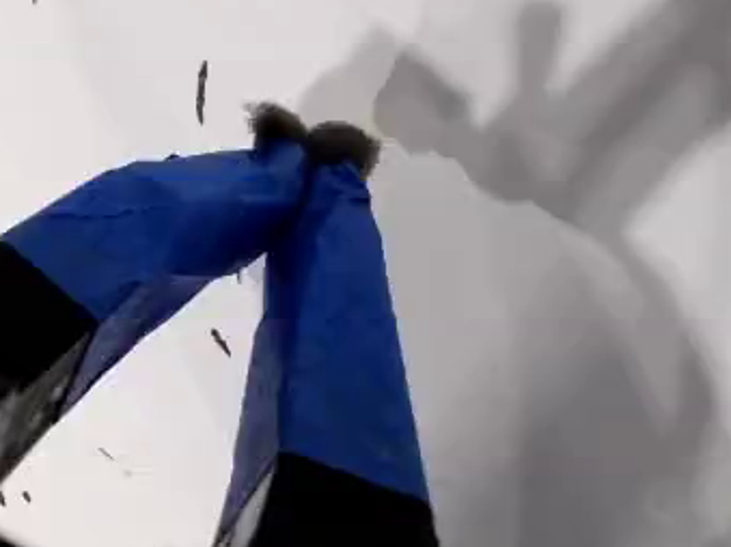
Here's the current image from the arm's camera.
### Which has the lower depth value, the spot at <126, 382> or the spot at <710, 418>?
In the comparison between the spot at <126, 382> and the spot at <710, 418>, the closer to the camera is the spot at <710, 418>.

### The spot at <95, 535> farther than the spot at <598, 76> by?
The extra depth of the spot at <95, 535> over the spot at <598, 76> is 8.5 centimeters.

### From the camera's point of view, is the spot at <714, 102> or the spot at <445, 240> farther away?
Between the spot at <445, 240> and the spot at <714, 102>, the more distant from the lens is the spot at <445, 240>.

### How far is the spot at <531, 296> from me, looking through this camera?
The spot at <531, 296> lies at roughly 18.4 centimeters from the camera.

